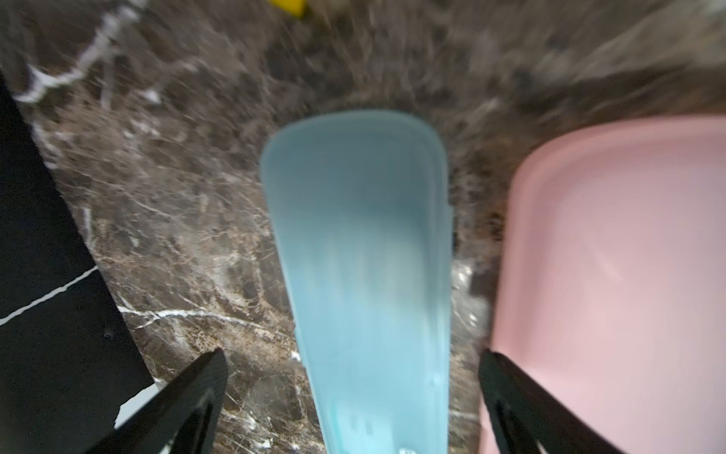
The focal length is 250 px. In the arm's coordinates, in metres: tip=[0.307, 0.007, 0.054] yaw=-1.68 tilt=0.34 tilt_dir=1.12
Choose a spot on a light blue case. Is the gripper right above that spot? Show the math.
Light blue case: at (354, 169)
Spot straight below the gripper: (381, 296)
Error right in the image ≈ -0.014 m
Error up in the image ≈ 0.061 m
Image right, in the arm's axes = (cos(yaw), sin(yaw)) = (cos(-1.68), sin(-1.68)) = (-0.109, -0.994)
Image up, in the arm's axes = (-sin(yaw), cos(yaw)) = (0.994, -0.109)
Move = error right * image right + error up * image up = -0.014 * (-0.109, -0.994) + 0.061 * (0.994, -0.109) = (0.062, 0.007) m
Target = tip + move = (0.307, 0.007) + (0.062, 0.007) = (0.369, 0.014) m
Distance to move = sqrt(0.062^2 + 0.007^2) = 0.062 m
Lined up (within 0.02 m)? 0.062 >= 0.02, so no
